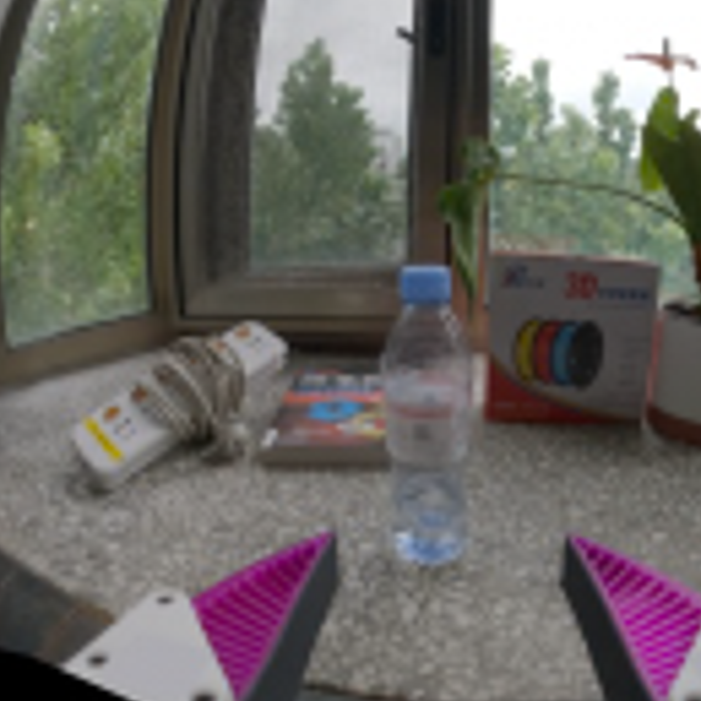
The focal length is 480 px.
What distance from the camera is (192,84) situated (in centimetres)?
81.3

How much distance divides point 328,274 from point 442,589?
676 millimetres

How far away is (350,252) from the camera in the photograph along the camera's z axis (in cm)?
88.2

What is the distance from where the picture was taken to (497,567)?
1.042ft

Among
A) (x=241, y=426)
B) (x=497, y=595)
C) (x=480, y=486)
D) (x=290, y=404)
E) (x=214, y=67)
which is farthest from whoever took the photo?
(x=214, y=67)

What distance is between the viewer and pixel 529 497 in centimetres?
40.2

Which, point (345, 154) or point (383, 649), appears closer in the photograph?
point (383, 649)

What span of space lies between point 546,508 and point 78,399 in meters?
0.72

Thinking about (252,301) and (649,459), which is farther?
(252,301)

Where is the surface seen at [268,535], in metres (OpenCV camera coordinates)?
(-0.075, 0.154, 0.379)

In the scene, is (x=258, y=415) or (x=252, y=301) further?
(x=252, y=301)

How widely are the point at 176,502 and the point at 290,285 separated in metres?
0.53

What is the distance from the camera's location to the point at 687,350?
0.44 m

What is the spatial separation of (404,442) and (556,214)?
2.216ft

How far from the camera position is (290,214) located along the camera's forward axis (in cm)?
89.4

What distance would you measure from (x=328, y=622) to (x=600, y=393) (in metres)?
0.43

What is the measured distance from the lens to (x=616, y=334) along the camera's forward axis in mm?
499

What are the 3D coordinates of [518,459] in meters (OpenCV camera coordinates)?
(0.177, 0.117, 0.476)

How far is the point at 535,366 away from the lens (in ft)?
1.77

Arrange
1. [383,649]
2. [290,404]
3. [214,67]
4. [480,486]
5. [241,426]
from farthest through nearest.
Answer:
[214,67] > [290,404] > [241,426] > [480,486] > [383,649]

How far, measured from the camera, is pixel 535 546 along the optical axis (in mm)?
335

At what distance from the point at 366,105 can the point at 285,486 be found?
0.68m

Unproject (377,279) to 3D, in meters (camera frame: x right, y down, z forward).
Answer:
(0.047, -0.128, 0.858)
